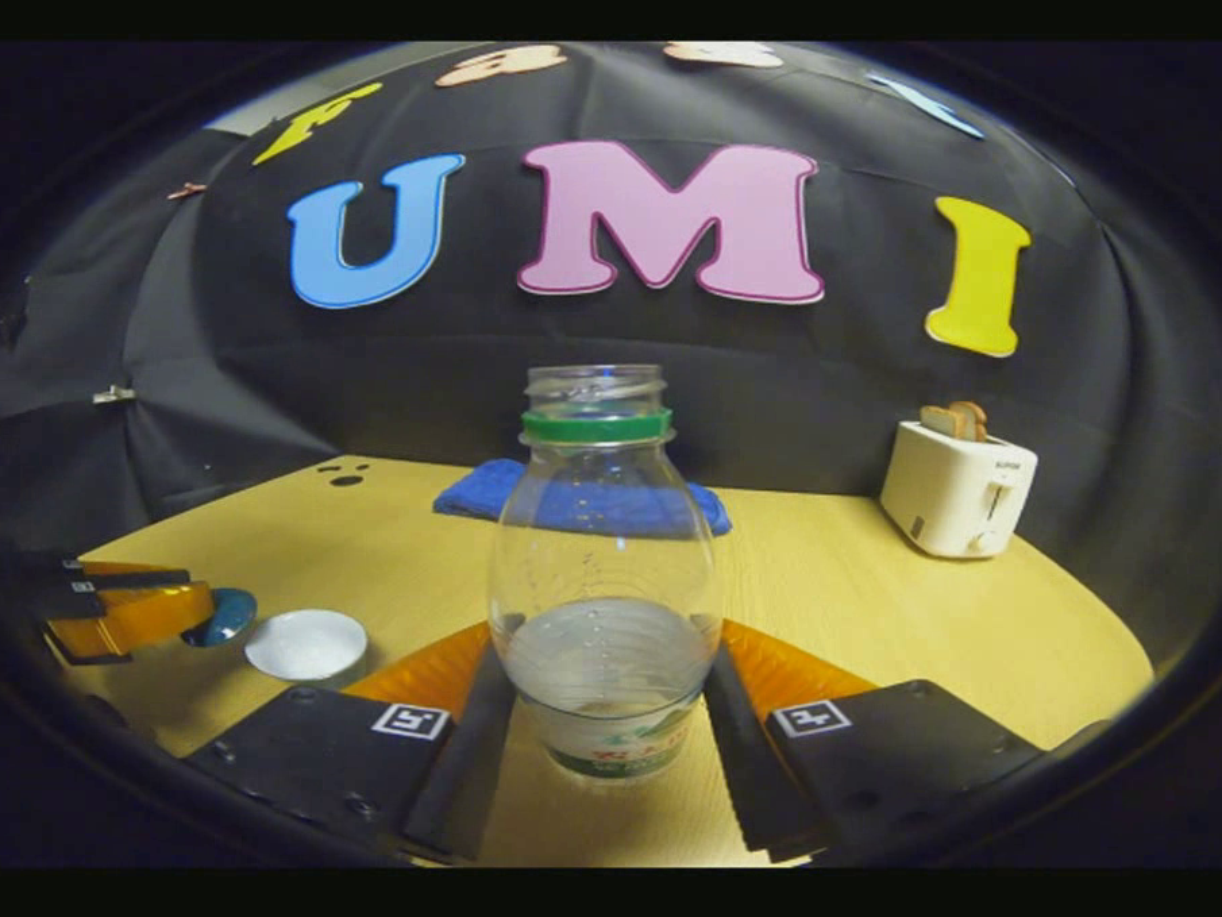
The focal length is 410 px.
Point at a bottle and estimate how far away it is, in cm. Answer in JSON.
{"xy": [600, 561], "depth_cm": 9.2}
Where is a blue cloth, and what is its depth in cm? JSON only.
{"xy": [636, 511], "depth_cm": 9.4}
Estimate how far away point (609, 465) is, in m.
0.094
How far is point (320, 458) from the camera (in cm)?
64.4
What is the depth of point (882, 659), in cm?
22.5
